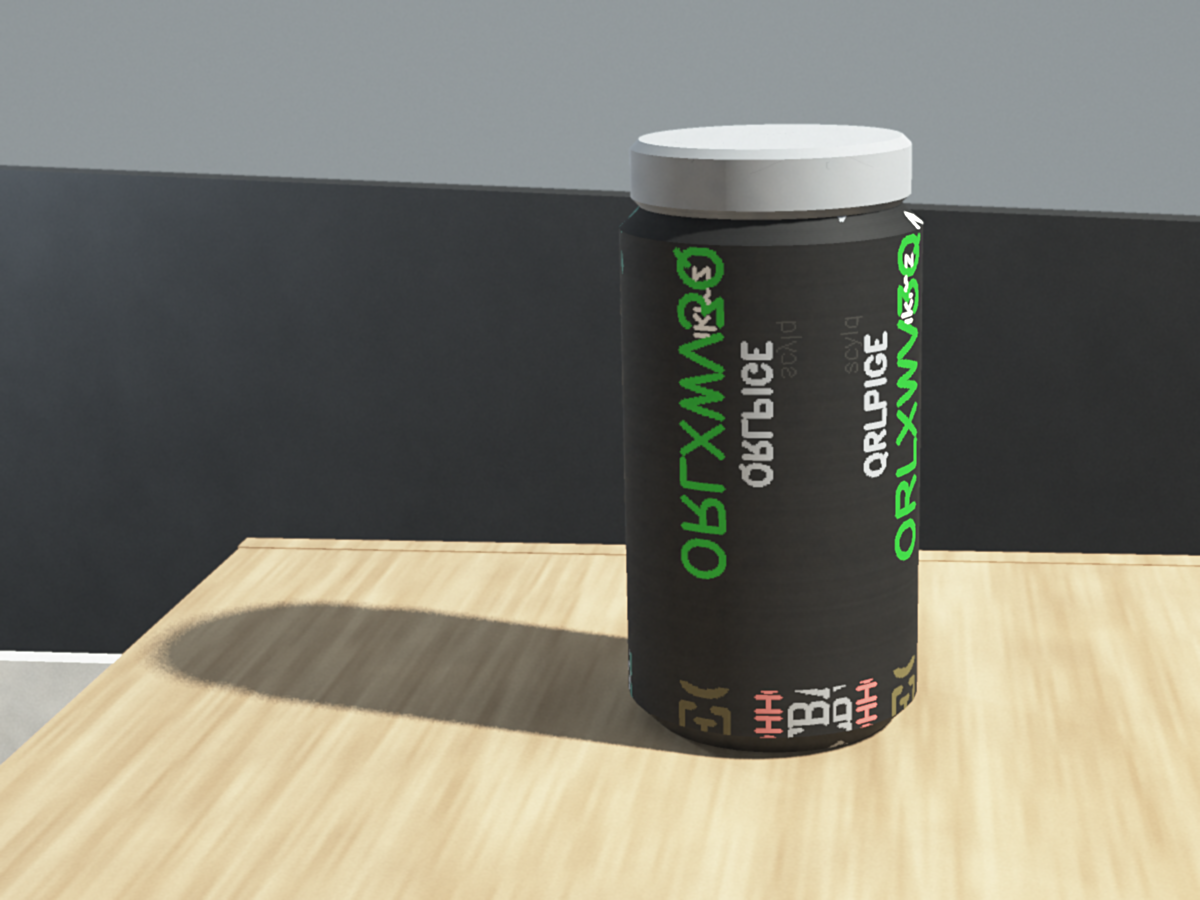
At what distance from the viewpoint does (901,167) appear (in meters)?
0.464

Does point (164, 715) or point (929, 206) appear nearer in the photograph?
point (164, 715)

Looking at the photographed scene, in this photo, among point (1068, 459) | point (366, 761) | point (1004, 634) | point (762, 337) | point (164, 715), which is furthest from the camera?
point (1068, 459)

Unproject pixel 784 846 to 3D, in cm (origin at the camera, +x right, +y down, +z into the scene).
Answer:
(3.8, 8.1, 43.3)

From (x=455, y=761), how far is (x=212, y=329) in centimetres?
72.1

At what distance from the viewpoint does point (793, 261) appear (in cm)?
45.0

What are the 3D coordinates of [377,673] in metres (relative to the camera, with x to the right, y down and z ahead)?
(-0.057, 0.057, 0.541)

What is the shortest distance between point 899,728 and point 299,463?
70.4 centimetres

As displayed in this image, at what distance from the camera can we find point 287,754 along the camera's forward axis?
488 mm

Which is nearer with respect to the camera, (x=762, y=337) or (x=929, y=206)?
(x=762, y=337)

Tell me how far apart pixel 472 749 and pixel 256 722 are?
2.25 inches

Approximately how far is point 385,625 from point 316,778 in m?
0.108

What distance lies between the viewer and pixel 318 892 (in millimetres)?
417

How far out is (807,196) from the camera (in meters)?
0.450

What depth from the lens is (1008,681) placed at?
525mm

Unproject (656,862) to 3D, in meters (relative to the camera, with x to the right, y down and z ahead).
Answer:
(0.011, 0.083, 0.427)

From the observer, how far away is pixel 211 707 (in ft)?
1.705

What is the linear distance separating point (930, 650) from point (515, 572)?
0.136m

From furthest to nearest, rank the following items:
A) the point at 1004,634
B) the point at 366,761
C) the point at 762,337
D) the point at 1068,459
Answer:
1. the point at 1068,459
2. the point at 1004,634
3. the point at 366,761
4. the point at 762,337

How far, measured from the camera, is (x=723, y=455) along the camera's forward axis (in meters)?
0.462

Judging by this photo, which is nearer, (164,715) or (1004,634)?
(164,715)

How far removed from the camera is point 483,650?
55.7cm

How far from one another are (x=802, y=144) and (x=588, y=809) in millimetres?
151
